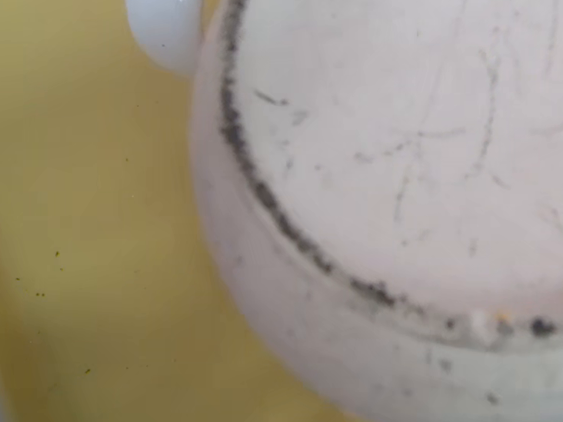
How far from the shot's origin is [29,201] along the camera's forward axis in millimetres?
192

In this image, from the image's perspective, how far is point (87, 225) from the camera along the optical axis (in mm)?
188

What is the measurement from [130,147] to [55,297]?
0.155ft

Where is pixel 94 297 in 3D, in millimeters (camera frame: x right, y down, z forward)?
(-52, 24, 186)

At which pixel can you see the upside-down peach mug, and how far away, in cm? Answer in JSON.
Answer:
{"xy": [488, 98], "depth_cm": 6.3}

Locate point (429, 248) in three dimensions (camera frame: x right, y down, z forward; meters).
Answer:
(0.017, 0.004, 0.059)

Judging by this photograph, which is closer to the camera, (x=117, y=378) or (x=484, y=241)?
(x=484, y=241)

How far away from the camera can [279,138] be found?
65mm

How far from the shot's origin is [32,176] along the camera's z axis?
19.2 cm

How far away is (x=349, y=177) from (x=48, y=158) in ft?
0.49

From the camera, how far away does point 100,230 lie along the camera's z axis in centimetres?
18.7

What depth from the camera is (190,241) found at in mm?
182

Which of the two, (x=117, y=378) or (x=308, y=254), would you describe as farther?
(x=117, y=378)

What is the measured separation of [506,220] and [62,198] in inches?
6.28

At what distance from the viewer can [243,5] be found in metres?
0.07

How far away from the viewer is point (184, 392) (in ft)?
0.58

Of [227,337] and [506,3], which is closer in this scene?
[506,3]

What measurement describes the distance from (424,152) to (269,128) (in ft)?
0.06
